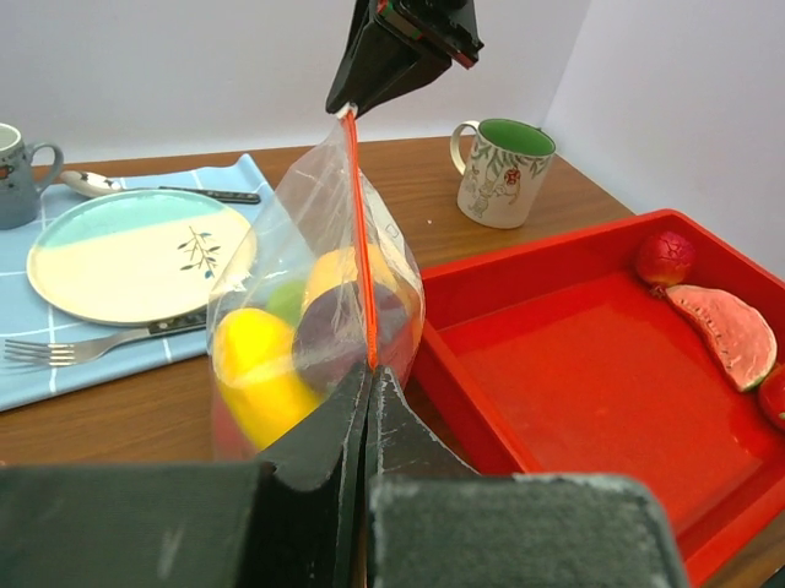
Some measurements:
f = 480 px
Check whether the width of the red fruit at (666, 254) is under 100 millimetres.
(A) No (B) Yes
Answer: B
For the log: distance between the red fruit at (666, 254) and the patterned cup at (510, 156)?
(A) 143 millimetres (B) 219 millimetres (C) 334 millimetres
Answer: B
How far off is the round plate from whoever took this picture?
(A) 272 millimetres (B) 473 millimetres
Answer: B
